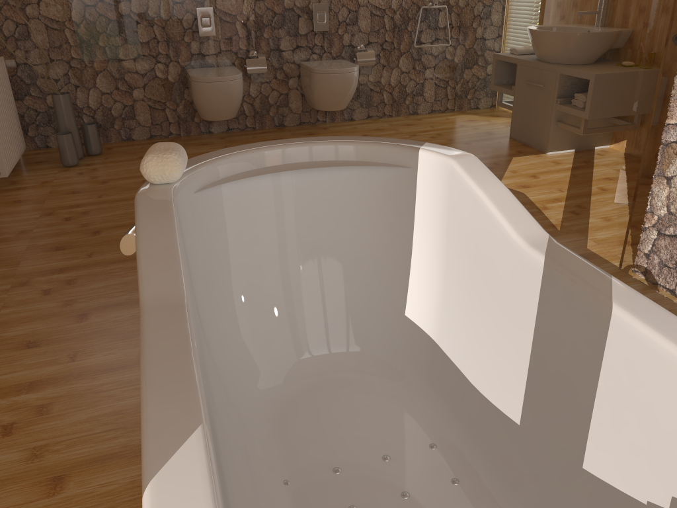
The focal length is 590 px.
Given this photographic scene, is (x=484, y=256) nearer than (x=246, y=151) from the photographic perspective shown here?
Yes

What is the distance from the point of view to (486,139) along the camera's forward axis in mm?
4372

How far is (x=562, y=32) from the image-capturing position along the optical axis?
369 centimetres

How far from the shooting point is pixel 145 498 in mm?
670

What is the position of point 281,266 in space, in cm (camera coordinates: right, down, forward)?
(-17, 4, 175)

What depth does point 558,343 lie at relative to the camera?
118 centimetres

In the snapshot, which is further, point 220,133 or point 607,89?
point 220,133

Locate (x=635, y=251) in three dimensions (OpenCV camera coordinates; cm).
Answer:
(118, -1, 234)

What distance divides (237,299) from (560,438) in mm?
905

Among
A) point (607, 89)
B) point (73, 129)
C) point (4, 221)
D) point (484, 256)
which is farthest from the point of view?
point (73, 129)

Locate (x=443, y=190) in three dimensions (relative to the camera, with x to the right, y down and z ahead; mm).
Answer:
(279, -170, 1563)

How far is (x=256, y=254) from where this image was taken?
5.58 ft

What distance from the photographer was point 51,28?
406 centimetres

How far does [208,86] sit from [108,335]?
246 cm

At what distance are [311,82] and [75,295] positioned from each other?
268 cm

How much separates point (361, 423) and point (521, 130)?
3236 mm

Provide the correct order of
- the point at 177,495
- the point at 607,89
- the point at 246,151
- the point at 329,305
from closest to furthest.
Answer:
the point at 177,495
the point at 246,151
the point at 329,305
the point at 607,89

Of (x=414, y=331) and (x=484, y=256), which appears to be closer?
(x=484, y=256)

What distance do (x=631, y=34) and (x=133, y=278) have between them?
3404 mm

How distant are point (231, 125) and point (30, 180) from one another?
62.1 inches

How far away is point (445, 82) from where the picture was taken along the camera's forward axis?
5.10 m

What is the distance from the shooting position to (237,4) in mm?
4349

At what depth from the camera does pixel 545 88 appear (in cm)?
391
